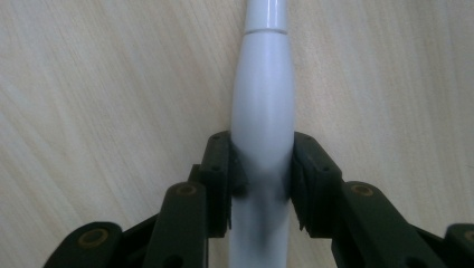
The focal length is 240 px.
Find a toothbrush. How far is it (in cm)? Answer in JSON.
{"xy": [262, 128], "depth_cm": 8.2}
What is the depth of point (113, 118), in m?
0.11
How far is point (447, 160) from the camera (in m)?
0.12
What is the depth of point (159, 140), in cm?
11.2
